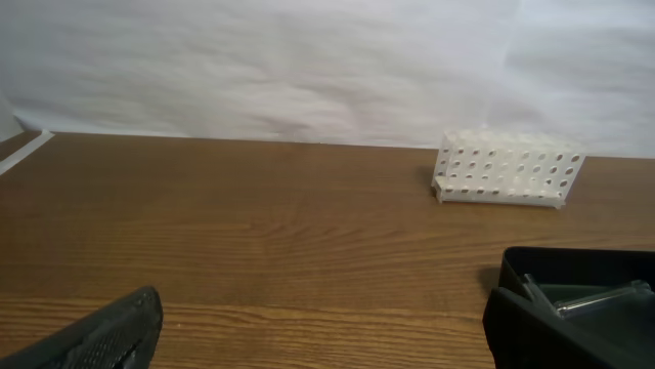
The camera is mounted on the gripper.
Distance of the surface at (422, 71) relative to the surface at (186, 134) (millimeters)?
Estimated: 450 mm.

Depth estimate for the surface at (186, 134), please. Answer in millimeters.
That's 640 mm.

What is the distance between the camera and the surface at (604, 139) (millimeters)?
Estimated at 621 mm.

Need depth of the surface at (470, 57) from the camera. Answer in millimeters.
Close to 553 mm.

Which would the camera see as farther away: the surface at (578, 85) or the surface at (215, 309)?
The surface at (578, 85), I'd say.

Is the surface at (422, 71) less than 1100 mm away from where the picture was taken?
yes

